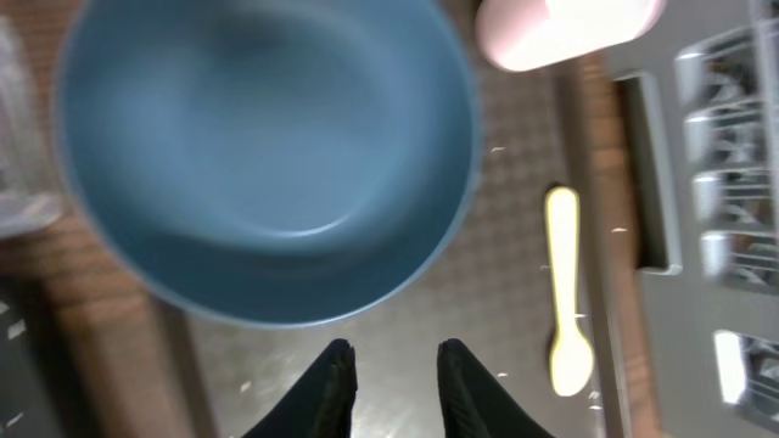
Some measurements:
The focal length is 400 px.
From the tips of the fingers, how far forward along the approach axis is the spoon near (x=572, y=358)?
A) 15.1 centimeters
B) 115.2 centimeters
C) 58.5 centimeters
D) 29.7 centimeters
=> A)
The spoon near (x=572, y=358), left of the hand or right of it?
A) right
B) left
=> A)
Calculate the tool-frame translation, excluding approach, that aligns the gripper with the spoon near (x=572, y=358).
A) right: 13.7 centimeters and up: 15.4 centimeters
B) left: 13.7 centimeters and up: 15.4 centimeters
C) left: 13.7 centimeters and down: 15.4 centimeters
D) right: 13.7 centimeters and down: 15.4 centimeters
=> D)
